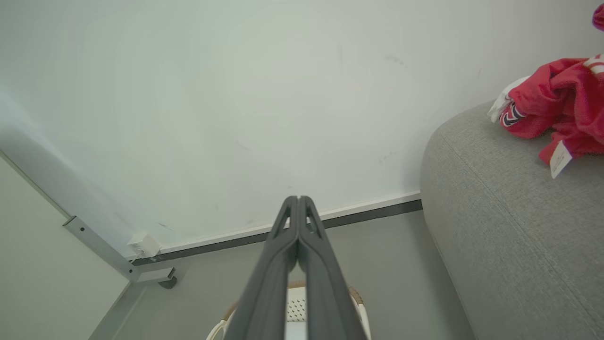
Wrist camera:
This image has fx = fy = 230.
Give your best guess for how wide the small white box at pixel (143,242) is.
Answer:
11.0 centimetres
